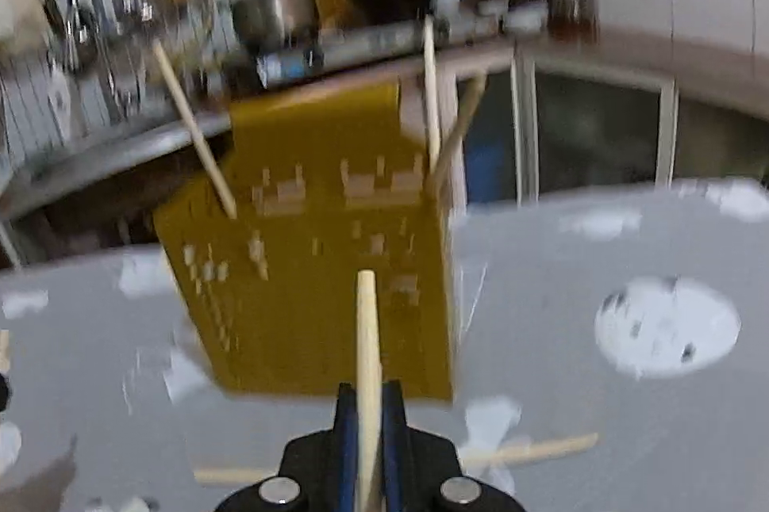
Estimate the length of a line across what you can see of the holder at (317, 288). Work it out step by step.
Physical size ≈ 18.1 cm
Edge pixels: (296, 101), (307, 396)
Size in the image = √((307 - 296)² + (396 - 101)²) = 295 px
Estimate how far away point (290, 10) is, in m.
1.178
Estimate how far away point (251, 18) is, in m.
1.178
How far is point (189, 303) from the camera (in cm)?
27.5
